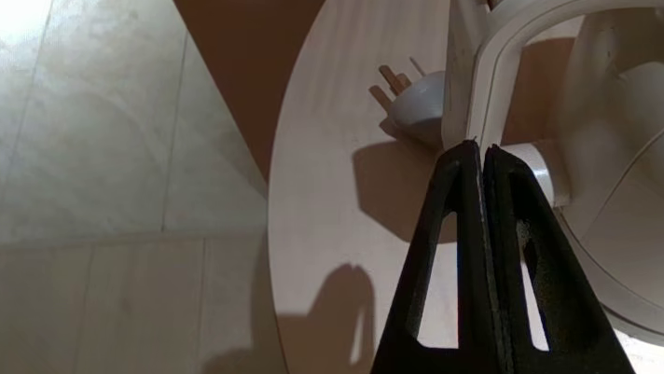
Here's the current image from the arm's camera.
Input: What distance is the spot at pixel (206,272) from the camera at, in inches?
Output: About 48.9 inches.
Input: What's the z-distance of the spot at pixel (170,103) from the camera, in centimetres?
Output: About 148.3 centimetres.
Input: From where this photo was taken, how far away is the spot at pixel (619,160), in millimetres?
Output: About 177 millimetres.
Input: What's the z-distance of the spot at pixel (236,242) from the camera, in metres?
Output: About 1.257 metres.
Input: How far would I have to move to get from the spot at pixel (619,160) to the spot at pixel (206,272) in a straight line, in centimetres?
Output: About 112.8 centimetres.
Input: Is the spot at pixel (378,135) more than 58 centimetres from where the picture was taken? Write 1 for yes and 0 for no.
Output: 0
